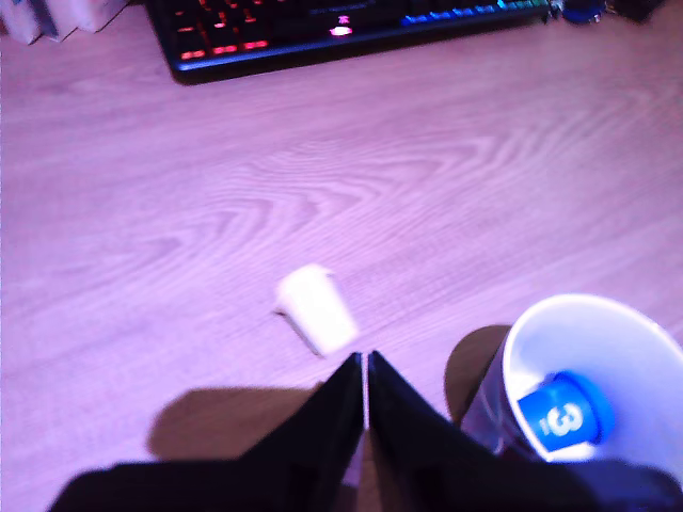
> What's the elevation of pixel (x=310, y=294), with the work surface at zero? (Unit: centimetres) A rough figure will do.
3
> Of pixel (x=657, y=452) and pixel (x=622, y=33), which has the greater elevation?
pixel (x=657, y=452)
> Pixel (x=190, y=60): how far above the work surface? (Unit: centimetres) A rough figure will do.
2
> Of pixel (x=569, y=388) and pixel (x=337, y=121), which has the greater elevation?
pixel (x=569, y=388)
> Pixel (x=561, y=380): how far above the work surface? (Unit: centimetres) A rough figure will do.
3
